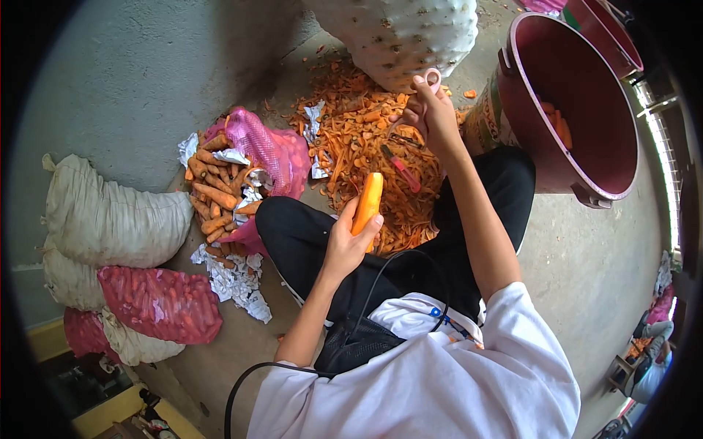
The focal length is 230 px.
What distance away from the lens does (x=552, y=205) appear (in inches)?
25.89

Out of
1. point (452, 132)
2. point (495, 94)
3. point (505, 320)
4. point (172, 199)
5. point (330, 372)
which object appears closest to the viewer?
point (505, 320)

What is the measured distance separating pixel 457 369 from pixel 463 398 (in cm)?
4.4

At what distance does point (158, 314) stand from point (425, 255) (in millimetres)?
1055

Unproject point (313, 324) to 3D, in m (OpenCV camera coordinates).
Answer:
(-0.063, 0.165, 0.327)

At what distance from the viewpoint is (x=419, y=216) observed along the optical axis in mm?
715

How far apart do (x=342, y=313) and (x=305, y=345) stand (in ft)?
0.34

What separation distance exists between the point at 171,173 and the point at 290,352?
1.25 meters

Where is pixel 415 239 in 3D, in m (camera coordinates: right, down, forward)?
(0.216, 0.066, 0.757)

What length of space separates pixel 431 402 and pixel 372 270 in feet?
0.89

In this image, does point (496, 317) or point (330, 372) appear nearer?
point (496, 317)

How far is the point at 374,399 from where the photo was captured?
0.21 m

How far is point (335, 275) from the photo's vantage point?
31.9 centimetres

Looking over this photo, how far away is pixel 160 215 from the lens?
0.74 metres

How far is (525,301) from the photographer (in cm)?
21.4

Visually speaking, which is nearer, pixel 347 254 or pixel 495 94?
pixel 347 254

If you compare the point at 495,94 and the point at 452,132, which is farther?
the point at 495,94

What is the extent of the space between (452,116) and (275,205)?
1.203ft

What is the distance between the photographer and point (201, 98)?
28.95 inches

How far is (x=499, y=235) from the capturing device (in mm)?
268

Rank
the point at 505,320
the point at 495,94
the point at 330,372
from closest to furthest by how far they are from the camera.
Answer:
the point at 505,320 → the point at 330,372 → the point at 495,94

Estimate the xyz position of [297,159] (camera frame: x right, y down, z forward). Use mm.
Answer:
(-181, -199, 699)

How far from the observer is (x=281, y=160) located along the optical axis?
616 millimetres
